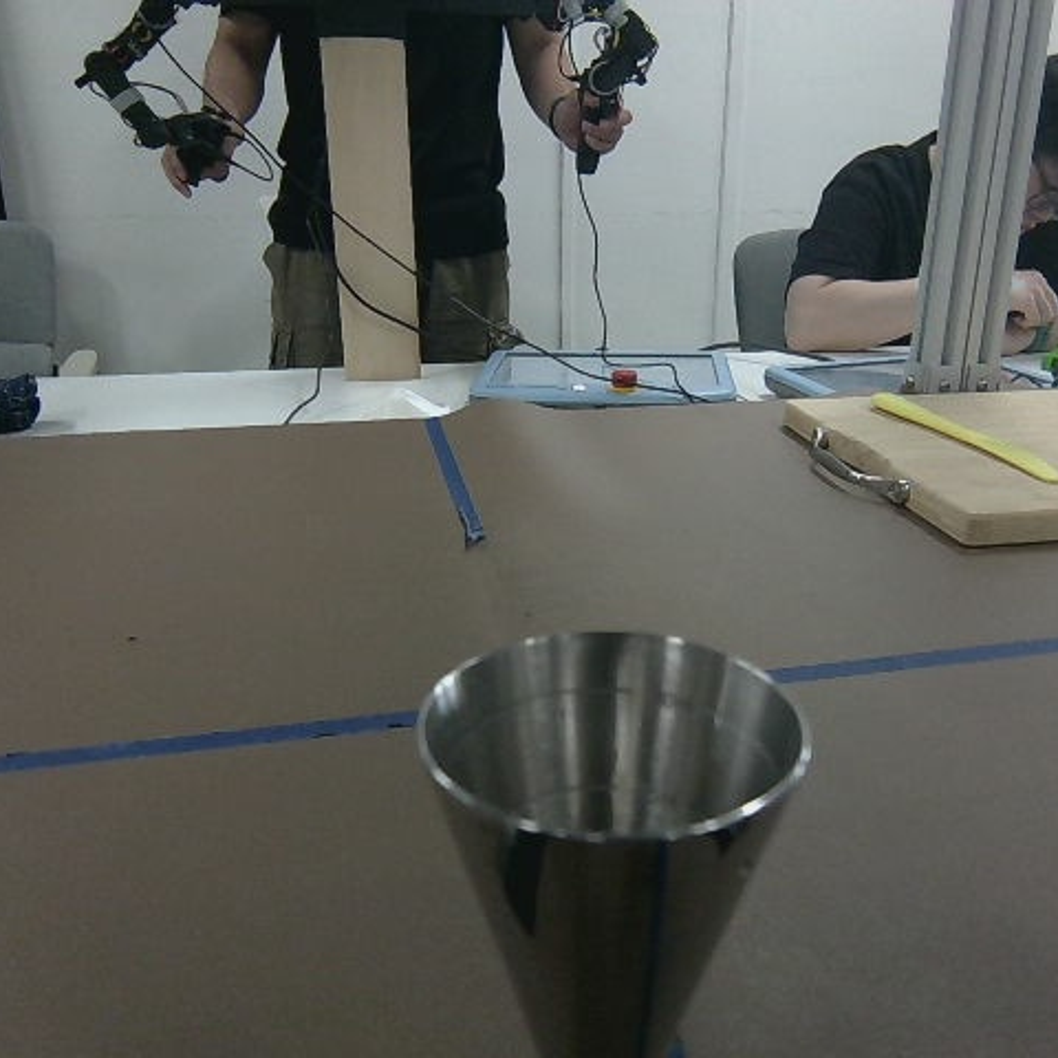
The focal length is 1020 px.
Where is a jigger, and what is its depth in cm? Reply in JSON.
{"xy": [616, 770], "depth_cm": 15.3}
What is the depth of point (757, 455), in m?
0.645
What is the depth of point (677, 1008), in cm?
13.6
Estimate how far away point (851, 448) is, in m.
0.615
